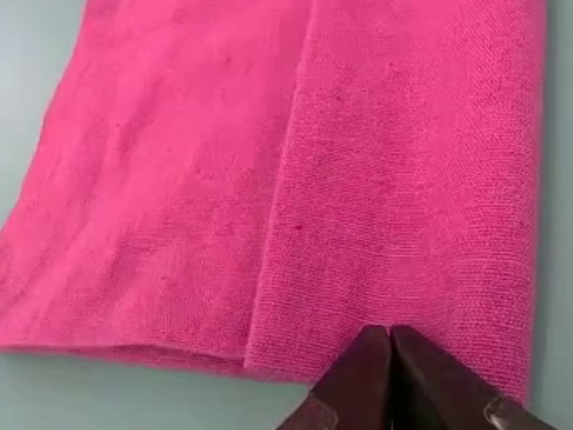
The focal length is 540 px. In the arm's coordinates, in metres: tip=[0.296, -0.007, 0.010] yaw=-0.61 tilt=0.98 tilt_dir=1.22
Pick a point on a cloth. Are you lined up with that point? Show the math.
Cloth: at (298, 172)
Where the gripper would land if lowered straight down: (399, 369)
Offset right in the image ≈ -0.017 m
Offset up in the image ≈ 0.047 m
Image right, in the arm's axes = (cos(yaw), sin(yaw)) = (cos(-0.61), sin(-0.61)) = (0.820, -0.573)
Image up, in the arm's axes = (-sin(yaw), cos(yaw)) = (0.573, 0.820)
Move = offset right * image right + offset up * image up = -0.017 * (0.820, -0.573) + 0.047 * (0.573, 0.820) = (0.013, 0.048) m
New position = tip + move = (0.296, -0.007) + (0.013, 0.048) = (0.309, 0.041) m
Distance to move = sqrt(0.013^2 + 0.048^2) = 0.050 m
Lined up (within 0.02 m)? 0.050 >= 0.02, so no
